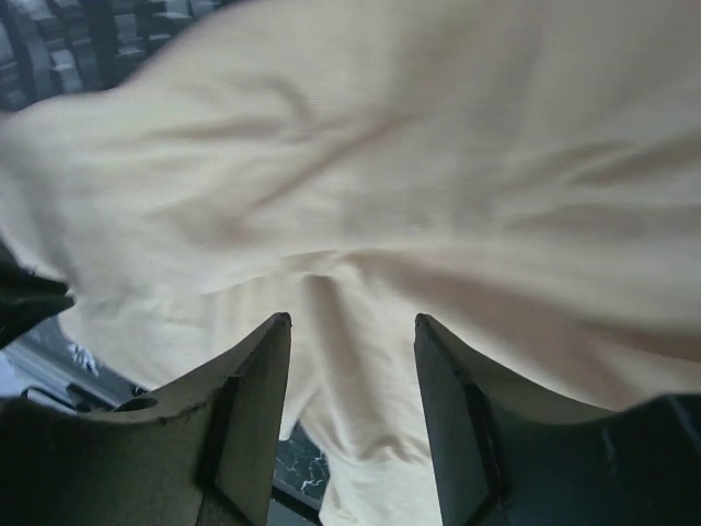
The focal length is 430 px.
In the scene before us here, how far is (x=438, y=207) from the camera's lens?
17.9 cm

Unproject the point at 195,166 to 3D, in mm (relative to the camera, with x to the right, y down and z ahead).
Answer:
(-91, -58, 244)

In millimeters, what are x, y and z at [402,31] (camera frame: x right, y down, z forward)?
(17, -83, 149)

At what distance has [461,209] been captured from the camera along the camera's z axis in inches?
6.92

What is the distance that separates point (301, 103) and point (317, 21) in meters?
0.034

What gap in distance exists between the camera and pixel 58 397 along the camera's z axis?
2.058 ft

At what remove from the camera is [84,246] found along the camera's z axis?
0.366m

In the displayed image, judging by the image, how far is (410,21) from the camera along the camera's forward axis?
147 mm

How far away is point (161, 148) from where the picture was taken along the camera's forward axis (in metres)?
0.251

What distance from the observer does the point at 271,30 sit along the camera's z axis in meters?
0.175

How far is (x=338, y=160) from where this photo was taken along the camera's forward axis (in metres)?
0.195

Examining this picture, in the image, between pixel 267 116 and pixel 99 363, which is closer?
pixel 267 116

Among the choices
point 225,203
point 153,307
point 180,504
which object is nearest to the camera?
point 180,504

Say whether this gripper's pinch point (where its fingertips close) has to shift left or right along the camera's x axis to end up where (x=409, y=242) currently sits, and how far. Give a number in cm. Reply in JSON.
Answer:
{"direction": "right", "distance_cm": 2.6}

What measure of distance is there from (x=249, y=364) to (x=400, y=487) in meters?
0.243

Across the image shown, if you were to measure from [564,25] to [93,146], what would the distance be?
0.959 ft

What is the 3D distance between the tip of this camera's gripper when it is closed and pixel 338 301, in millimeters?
92

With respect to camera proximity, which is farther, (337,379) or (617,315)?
(337,379)

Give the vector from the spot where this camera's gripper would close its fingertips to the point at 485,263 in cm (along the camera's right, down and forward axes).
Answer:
(5.7, -2.1, 3.2)

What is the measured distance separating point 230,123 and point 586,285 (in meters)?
0.180

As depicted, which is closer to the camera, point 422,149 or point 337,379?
point 422,149

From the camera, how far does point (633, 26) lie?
0.389 ft

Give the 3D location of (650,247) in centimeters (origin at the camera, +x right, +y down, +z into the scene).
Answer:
(10.1, -0.7, 14.5)

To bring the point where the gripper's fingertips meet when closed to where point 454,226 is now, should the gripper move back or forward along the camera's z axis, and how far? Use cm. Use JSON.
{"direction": "forward", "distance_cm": 3.0}

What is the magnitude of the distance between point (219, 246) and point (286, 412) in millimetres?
140

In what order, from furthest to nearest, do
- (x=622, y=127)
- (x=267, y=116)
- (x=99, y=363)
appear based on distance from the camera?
(x=99, y=363)
(x=267, y=116)
(x=622, y=127)

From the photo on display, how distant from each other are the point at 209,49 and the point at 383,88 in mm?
94
